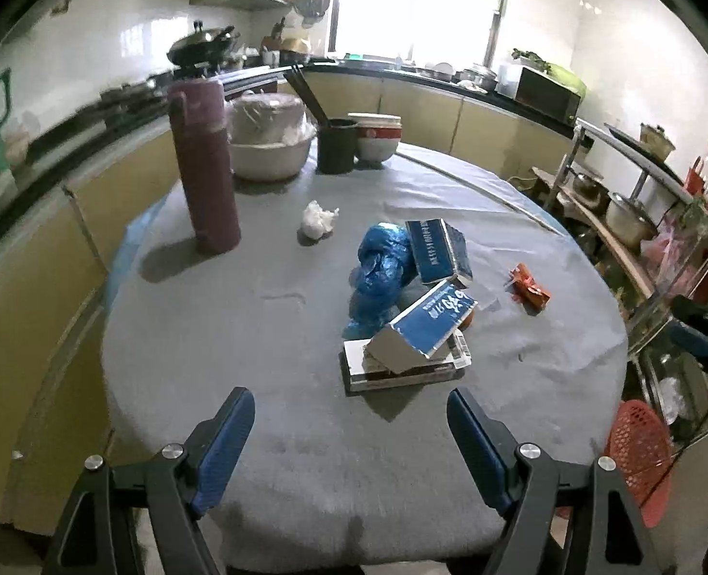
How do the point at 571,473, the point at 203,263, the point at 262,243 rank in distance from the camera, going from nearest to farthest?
the point at 571,473, the point at 203,263, the point at 262,243

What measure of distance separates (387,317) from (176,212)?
0.384 meters

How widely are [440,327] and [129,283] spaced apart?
369mm

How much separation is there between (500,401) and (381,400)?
12.4cm

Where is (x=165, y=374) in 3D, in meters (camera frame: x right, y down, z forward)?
(-0.181, 0.080, 0.233)

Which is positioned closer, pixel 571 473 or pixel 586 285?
pixel 571 473

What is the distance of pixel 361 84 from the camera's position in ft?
4.234

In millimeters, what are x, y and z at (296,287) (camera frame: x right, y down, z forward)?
(-65, 0, 330)

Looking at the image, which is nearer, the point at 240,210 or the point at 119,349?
the point at 119,349

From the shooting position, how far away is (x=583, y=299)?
0.387 meters

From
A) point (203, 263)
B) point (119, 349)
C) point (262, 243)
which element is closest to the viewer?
point (119, 349)

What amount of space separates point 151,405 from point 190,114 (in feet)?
0.922

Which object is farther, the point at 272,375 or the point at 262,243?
the point at 262,243

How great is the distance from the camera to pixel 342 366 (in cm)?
26.8

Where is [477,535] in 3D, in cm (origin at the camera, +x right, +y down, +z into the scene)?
(10.4, 19.9, 16.3)

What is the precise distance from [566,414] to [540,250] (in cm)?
31.8

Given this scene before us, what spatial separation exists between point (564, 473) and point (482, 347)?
254 millimetres

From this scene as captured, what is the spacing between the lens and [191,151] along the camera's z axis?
258 mm

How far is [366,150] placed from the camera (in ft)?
1.845

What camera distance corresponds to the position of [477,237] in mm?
454

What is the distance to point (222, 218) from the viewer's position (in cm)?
33.5

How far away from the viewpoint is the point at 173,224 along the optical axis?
0.396 metres

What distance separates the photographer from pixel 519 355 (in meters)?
0.296
